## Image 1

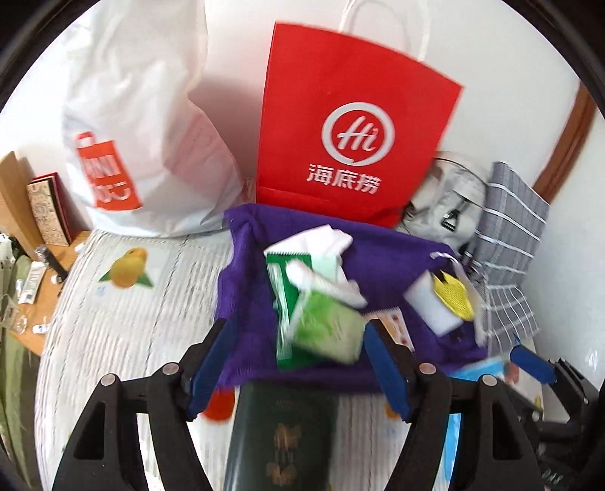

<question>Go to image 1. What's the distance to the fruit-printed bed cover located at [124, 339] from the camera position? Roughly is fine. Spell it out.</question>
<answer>Twenty centimetres</answer>
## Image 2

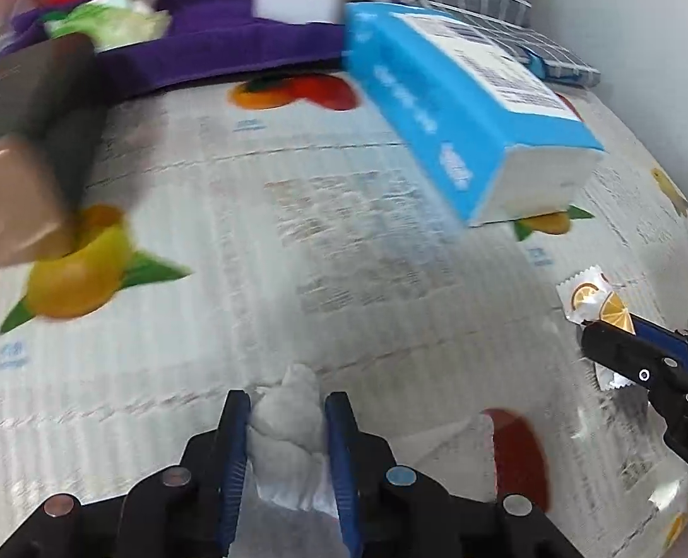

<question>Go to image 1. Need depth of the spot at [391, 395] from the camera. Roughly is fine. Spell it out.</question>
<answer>Seven centimetres</answer>
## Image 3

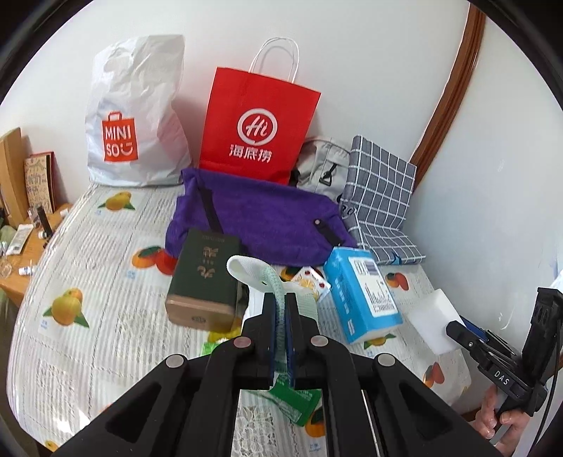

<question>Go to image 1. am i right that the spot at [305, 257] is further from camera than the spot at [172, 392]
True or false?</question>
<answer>True</answer>
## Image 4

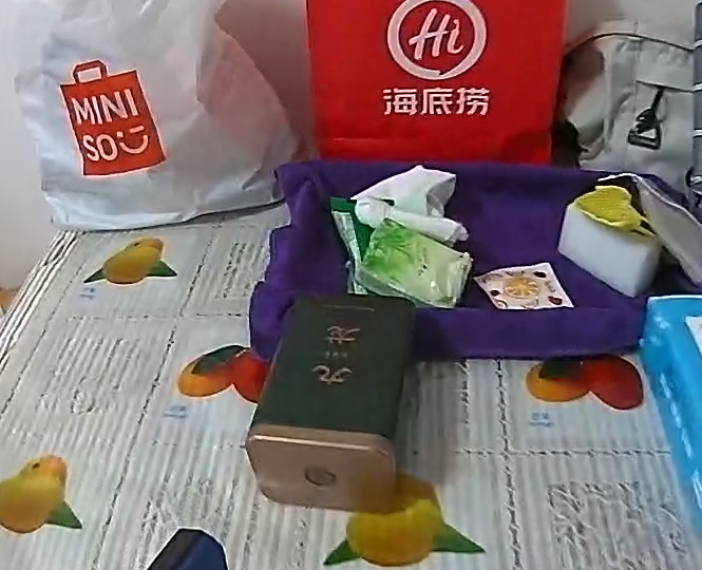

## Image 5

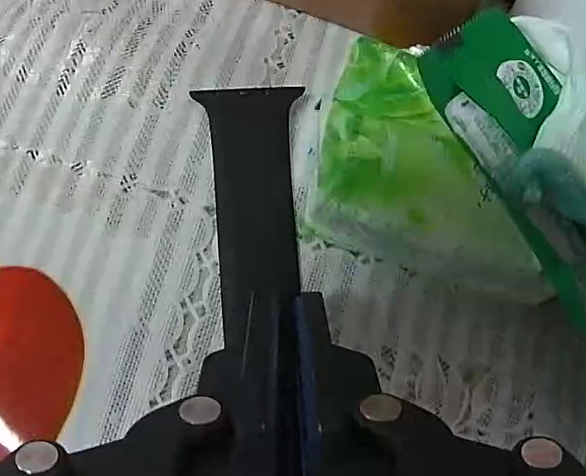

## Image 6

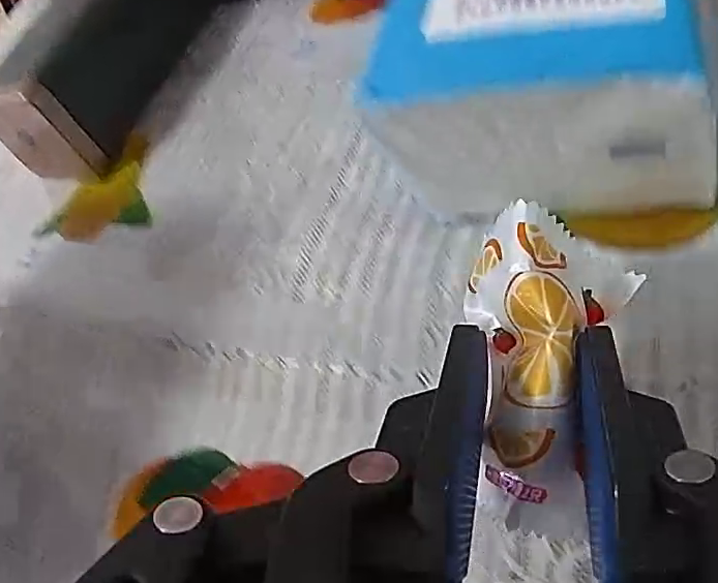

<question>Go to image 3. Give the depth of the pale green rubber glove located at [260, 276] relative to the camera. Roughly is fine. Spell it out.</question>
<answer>Thirteen centimetres</answer>
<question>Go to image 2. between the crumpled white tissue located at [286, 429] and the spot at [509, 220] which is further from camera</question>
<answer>The spot at [509, 220]</answer>
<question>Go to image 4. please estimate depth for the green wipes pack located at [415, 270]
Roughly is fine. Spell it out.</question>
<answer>Forty-six centimetres</answer>
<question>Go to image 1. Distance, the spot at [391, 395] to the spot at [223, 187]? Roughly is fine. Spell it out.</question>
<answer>Twenty-eight centimetres</answer>
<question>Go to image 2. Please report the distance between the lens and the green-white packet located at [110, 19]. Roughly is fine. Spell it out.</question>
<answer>Nineteen centimetres</answer>
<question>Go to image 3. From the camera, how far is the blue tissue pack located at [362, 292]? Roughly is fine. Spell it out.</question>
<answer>Thirty-one centimetres</answer>
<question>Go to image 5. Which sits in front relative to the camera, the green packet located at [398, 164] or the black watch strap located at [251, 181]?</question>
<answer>The green packet</answer>
